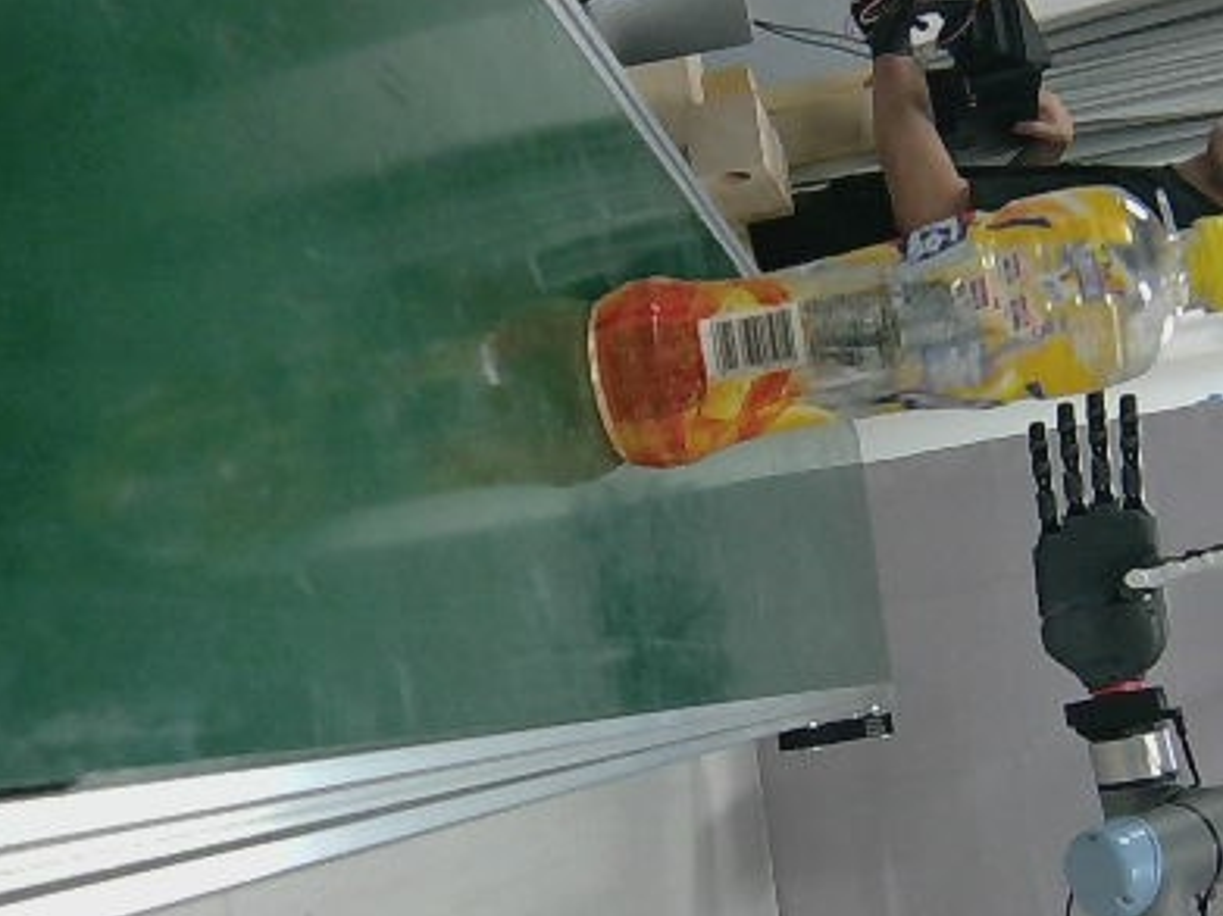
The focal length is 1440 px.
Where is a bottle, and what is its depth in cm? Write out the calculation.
Position in the image: (1055, 295)
Edge pixels: (913, 236), (947, 404)
Size in the image = √((947 − 913)² + (404 − 236)²) = 171 px
Actual size ≈ 6.0 cm
Distance from the camera = focal length × actual size / size in the image = 1440 × 6.0 / 171 = 50.5 cm
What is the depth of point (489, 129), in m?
0.409
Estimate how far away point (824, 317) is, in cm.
50.1
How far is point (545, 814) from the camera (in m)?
0.967
